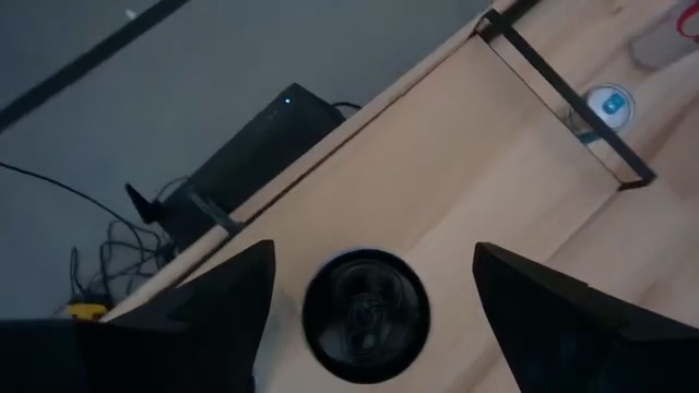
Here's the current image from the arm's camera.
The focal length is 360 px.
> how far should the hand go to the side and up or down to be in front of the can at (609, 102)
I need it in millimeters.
249 millimeters to the right and 28 millimeters up.
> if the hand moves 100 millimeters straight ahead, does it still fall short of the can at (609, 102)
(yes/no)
Yes.
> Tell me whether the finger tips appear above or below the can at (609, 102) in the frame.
Below.
